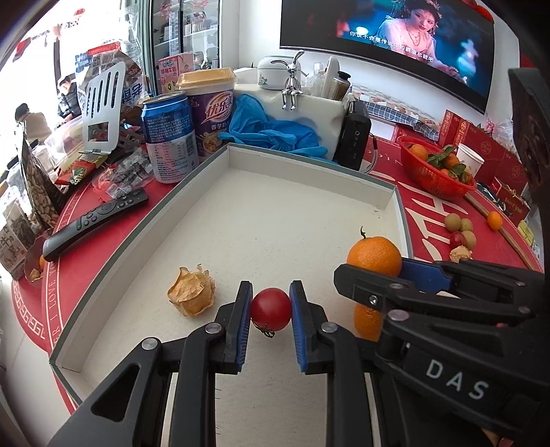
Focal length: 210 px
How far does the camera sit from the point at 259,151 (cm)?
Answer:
Roughly 23.2 cm.
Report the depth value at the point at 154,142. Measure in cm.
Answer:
It's 19.6 cm away.
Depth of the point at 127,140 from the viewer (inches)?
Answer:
Depth: 10.6 in.
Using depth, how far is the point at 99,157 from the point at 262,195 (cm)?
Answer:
That's roughly 31.1 cm.
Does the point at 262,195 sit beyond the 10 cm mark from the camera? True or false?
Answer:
True
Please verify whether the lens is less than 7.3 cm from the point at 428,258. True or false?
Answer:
False
